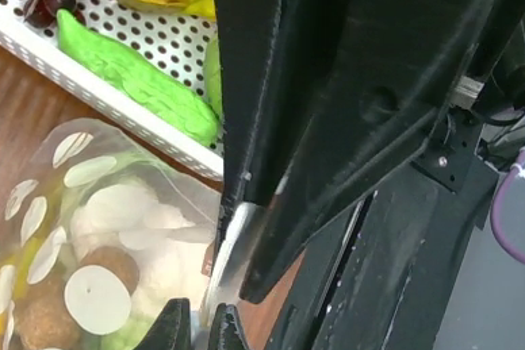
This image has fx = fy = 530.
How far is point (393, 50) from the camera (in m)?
0.102
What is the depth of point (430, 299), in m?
0.480
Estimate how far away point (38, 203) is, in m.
0.272
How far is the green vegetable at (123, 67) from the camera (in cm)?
34.6
